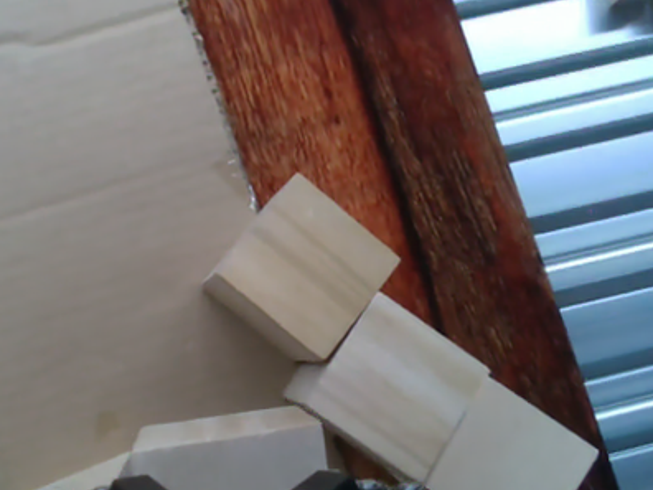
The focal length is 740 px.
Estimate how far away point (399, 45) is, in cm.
39.3
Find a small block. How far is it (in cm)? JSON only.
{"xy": [299, 276], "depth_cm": 31.9}
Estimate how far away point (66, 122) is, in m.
0.377
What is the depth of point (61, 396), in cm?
36.8
